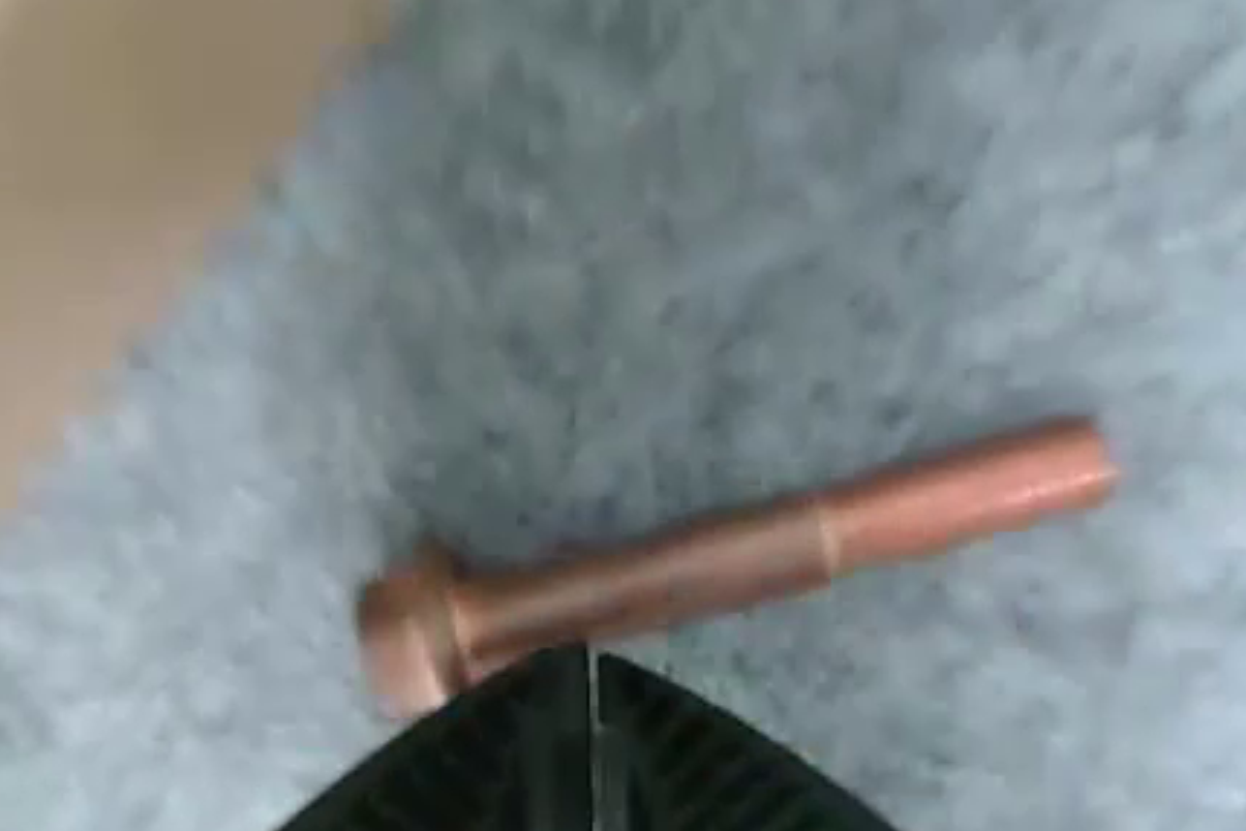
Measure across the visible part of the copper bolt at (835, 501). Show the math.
True span ~ 7.9 cm
Opposite edges: (361, 650), (1093, 421)
Apparent span = sqrt((1093 - 361)**2 + (650 - 421)**2) = 767 px
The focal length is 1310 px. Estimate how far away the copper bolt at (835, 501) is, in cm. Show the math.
Distance from the camera = focal length * true span / apparent span = 1310 * 7.9 / 767 = 13.5 cm
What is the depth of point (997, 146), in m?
0.130
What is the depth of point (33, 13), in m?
0.067
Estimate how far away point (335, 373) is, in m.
0.135
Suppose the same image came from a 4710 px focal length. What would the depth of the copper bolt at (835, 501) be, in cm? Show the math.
Distance from the camera = focal length * true span / apparent span = 4710 * 7.9 / 767 = 48.5 cm
